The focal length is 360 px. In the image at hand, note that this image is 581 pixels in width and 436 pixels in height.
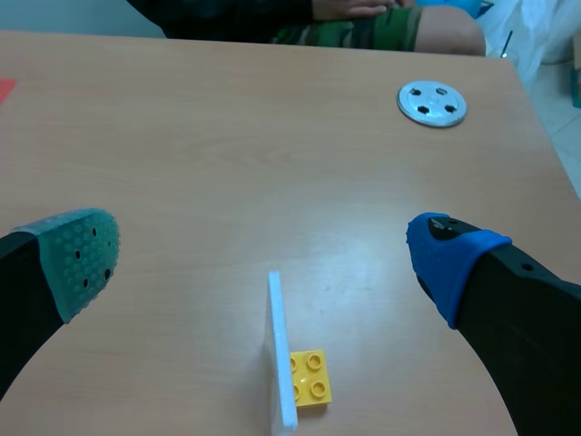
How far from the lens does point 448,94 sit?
380mm

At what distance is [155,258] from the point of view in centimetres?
28.2

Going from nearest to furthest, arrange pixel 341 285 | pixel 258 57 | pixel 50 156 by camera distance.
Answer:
pixel 341 285 < pixel 50 156 < pixel 258 57

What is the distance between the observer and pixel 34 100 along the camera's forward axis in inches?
14.69

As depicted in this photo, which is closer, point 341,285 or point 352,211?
point 341,285

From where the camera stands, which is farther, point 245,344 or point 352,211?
point 352,211

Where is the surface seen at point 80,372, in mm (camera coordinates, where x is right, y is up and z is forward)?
(-146, -106, 236)

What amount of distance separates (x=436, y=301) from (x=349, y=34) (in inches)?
20.74

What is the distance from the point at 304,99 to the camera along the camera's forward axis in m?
0.384

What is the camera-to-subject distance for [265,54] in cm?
42.4

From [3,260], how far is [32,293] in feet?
0.039

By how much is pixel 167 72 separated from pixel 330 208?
0.833 feet

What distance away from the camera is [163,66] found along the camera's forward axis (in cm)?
40.7

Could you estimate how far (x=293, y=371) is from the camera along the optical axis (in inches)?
8.65

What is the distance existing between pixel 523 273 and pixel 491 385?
0.215 metres

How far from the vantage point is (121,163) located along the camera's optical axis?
13.05 inches

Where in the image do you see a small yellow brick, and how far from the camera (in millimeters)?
(310, 379), 218 millimeters

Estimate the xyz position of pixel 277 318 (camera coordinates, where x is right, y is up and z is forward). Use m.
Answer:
(-0.008, -0.042, 0.148)
